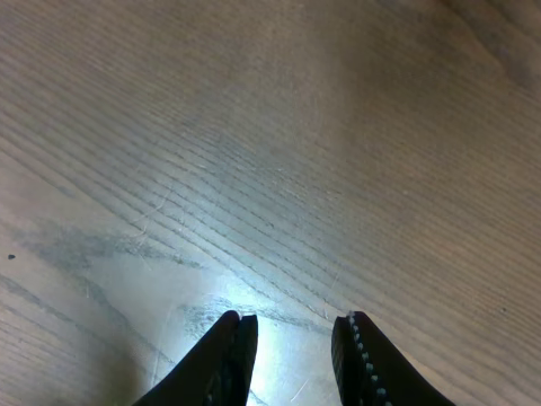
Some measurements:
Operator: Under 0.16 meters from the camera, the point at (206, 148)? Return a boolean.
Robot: false
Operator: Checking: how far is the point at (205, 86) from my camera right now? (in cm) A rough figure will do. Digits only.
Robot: 21
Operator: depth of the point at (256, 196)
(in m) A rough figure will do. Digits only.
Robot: 0.22
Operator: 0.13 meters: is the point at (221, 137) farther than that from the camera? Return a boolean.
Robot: true
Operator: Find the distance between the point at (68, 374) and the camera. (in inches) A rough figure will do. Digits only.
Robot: 10
